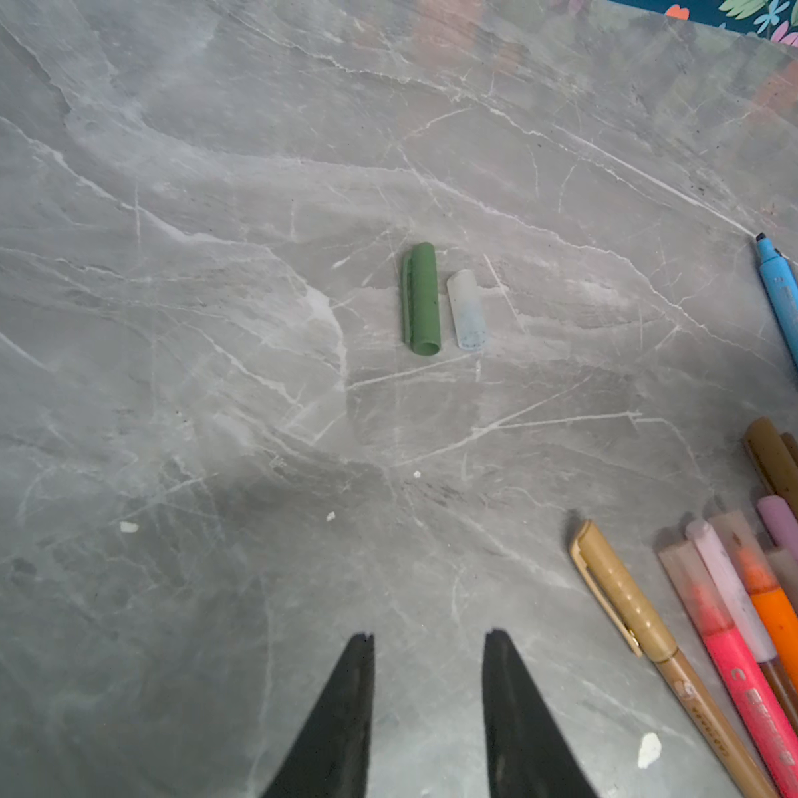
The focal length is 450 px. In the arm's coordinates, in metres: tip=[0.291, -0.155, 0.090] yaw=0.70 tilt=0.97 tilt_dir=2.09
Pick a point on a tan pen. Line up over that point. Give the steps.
Tan pen: pixel (602, 569)
Spot straight below the gripper: (370, 659)
Offset right in the image: about 0.096 m
Offset up in the image: about 0.032 m
Image right, in the arm's axes = (cos(yaw), sin(yaw)) = (cos(0.70), sin(0.70)) = (0.765, 0.644)
Image up, in the arm's axes = (-sin(yaw), cos(yaw)) = (-0.644, 0.765)
Move = offset right * image right + offset up * image up = 0.096 * (0.765, 0.644) + 0.032 * (-0.644, 0.765) = (0.053, 0.086) m
Goal = tip + move = (0.291, -0.155) + (0.053, 0.086) = (0.344, -0.069) m
Distance to move = sqrt(0.053^2 + 0.086^2) = 0.101 m
Lined up already (within 0.02 m)? 0.101 >= 0.02, so no
